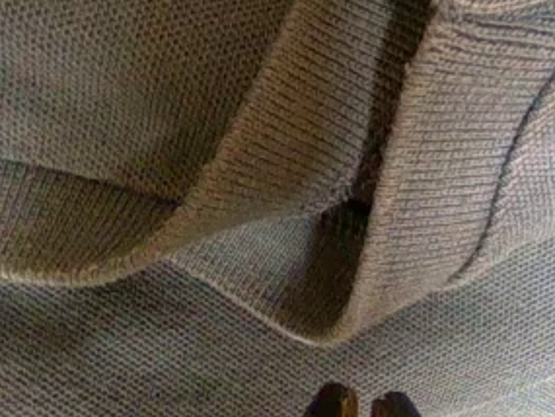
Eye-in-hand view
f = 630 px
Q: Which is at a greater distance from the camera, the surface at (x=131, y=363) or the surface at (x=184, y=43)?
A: The farther one is the surface at (x=131, y=363).
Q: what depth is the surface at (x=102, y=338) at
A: Looks like 4.7 in.
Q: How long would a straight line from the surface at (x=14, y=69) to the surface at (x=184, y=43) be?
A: Close to 0.9 in.
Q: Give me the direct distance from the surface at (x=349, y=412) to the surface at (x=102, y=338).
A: Roughly 2.0 in in a straight line.
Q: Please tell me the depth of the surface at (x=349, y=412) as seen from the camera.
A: About 3.5 in from the camera.
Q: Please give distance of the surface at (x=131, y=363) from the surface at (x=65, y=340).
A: The distance is about 0.5 in.
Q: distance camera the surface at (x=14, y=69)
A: The surface at (x=14, y=69) sits about 3.8 in away.
